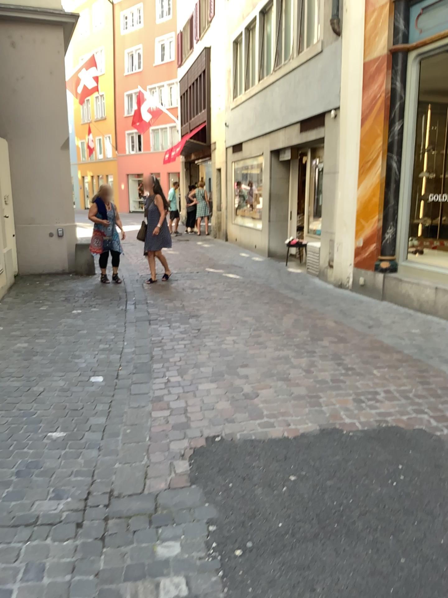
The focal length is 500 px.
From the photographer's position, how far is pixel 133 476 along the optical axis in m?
2.46

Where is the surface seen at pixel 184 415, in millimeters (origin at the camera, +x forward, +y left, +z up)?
(3105, 252, -734)

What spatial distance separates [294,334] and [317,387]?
4.50ft

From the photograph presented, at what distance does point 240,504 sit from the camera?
222 cm

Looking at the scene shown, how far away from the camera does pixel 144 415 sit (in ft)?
10.2

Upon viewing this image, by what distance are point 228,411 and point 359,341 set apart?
6.46 feet

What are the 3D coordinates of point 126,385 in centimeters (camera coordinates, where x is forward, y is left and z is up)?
(363, 72, -64)

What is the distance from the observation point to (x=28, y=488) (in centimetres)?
235

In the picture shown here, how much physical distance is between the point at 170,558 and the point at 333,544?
2.09ft

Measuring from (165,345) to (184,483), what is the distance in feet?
7.27

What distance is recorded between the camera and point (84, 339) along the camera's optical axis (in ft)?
15.5

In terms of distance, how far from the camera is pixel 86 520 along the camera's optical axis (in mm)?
2139

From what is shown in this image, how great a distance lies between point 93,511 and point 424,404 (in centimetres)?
218

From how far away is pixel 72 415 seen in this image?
10.2ft

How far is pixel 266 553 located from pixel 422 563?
0.58 meters

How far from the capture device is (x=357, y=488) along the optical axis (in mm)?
2320

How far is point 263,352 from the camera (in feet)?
14.2

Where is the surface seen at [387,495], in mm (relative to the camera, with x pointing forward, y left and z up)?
(2266, -734, -894)
